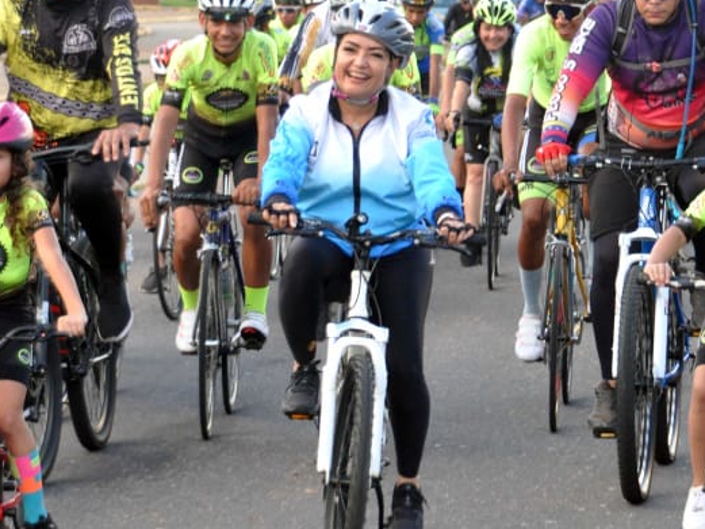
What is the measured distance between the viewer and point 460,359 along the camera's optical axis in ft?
36.7

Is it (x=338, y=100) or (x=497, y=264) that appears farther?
(x=497, y=264)

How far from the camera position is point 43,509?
6.63 metres

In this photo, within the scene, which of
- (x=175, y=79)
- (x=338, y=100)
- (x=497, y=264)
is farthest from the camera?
(x=497, y=264)

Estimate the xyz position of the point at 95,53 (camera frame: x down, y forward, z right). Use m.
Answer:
(-0.87, 8.78, -1.06)

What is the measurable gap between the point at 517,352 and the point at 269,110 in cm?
172

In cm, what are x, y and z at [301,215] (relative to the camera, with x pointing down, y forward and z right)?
(-15, 666, -16)

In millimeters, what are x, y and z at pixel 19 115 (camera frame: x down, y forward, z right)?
(-477, 6842, -1066)

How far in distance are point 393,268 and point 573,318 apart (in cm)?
288

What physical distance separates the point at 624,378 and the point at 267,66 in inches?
119

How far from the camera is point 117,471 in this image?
8377 mm

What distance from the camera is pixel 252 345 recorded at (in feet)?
30.8

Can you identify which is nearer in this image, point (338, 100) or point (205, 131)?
point (338, 100)

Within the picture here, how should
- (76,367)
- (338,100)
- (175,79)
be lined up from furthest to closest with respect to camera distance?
(175,79), (76,367), (338,100)

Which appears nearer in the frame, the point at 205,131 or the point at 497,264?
the point at 205,131

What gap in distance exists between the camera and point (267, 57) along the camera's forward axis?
9940mm

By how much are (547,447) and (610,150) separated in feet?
4.26

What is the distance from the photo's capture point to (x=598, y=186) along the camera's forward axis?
845cm

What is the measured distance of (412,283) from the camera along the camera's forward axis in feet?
22.0

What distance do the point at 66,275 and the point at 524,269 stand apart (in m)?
4.14

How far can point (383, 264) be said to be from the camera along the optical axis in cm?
674

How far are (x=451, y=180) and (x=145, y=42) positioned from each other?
4703 cm

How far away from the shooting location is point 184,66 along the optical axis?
978 centimetres
